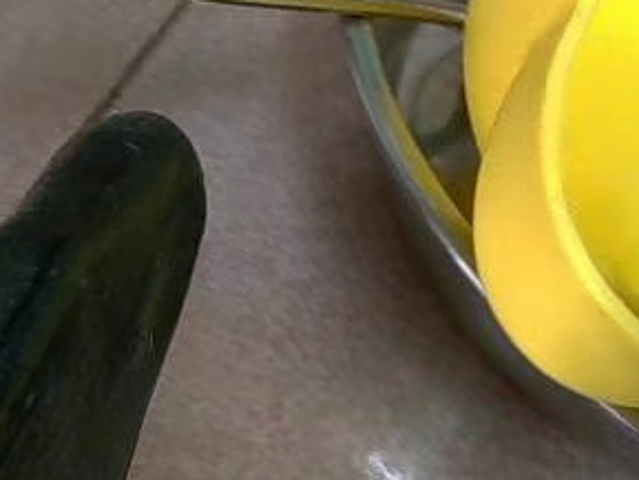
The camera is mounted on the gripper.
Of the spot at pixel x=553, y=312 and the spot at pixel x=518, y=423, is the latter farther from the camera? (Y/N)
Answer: Y.
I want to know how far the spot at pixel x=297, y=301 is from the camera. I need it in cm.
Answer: 14.2 cm.
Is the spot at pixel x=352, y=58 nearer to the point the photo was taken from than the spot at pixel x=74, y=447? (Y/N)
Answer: N.
